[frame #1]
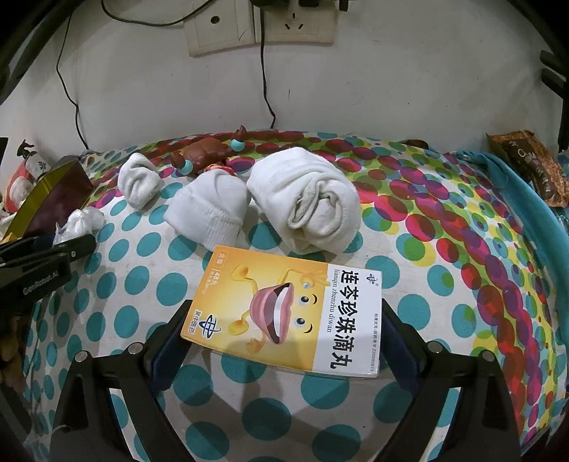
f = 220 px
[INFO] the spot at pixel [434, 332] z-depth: 3.9 inches
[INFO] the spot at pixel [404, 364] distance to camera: 2.5 inches
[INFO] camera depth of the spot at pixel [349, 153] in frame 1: 8.3 inches
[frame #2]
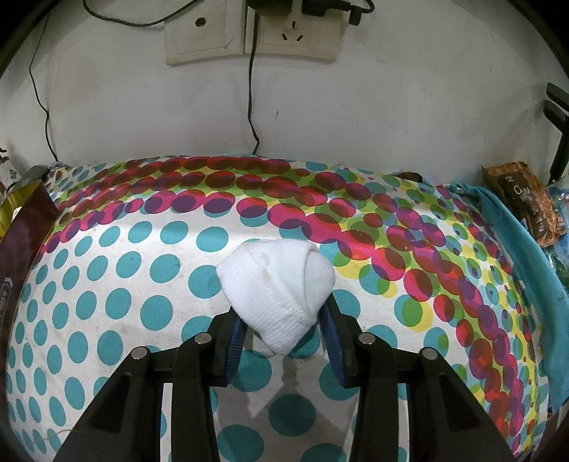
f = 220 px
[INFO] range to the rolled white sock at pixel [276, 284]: 3.4 inches
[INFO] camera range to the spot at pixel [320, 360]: 4.2 inches
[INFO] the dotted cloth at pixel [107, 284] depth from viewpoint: 4.8 inches
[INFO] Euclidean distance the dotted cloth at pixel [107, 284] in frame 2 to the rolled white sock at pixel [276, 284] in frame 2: 5.3 inches
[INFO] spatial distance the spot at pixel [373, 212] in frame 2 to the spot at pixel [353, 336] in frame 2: 5.3 inches
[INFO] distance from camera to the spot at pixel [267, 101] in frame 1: 8.9 inches
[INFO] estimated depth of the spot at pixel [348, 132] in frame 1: 9.6 inches
